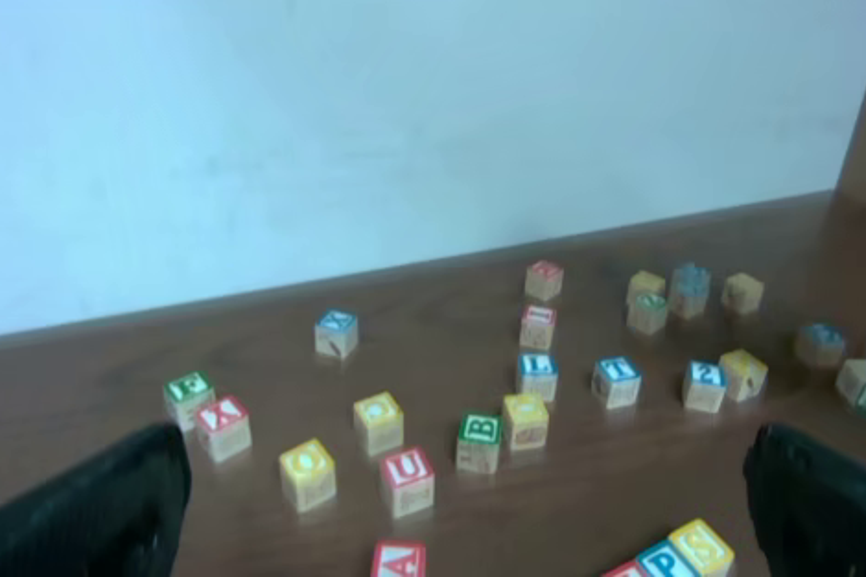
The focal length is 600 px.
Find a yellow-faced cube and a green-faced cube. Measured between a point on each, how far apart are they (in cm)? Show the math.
Yellow-faced cube: pixel (378, 421), depth: about 44.9 cm
Green-faced cube: pixel (187, 391), depth: about 46.3 cm
Offset in the image plane: about 15.2 cm
Depth offset = 46.3 - 44.9 = 1.4 cm
Total distance = sqrt(offset in the image plane^2 + depth offset^2) = sqrt(15.2^2 + 1.4^2) = 15.3 cm
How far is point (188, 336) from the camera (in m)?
0.571
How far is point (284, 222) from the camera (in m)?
0.628
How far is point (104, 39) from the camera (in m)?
0.491
